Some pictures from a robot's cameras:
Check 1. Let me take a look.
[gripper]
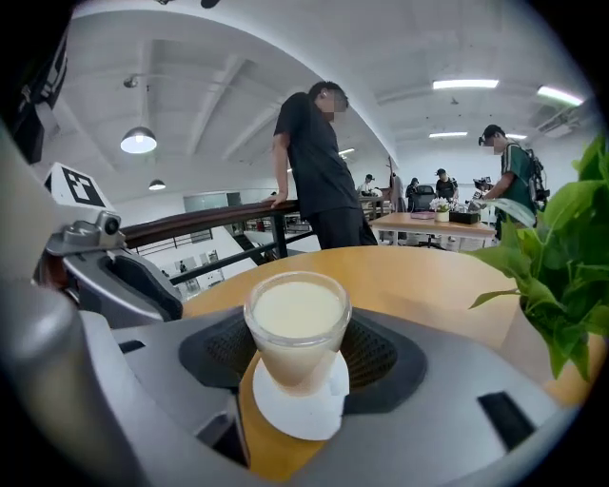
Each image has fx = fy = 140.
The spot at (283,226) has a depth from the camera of eighty-one centimetres.
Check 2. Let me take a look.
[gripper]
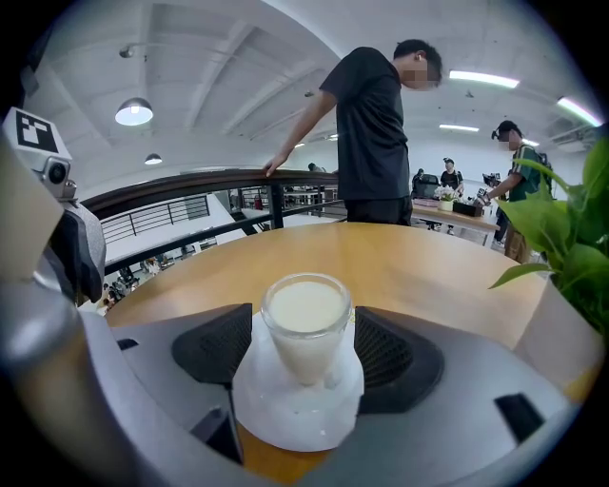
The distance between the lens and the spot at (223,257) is thirty-three centimetres.
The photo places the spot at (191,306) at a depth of seventeen centimetres.
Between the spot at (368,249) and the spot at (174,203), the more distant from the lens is the spot at (174,203).
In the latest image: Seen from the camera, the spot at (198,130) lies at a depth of four hundred eight centimetres.
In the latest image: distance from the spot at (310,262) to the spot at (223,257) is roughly twenty-two centimetres
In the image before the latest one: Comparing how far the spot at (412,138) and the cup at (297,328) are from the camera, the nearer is the cup at (297,328).
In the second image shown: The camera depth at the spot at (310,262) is twenty-nine centimetres.
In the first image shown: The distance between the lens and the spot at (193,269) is fifty centimetres.
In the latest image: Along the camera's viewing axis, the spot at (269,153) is six hundred sixty centimetres out.
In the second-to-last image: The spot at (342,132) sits three hundred eighty-two centimetres from the camera.
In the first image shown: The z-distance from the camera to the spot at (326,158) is sixty-eight centimetres.
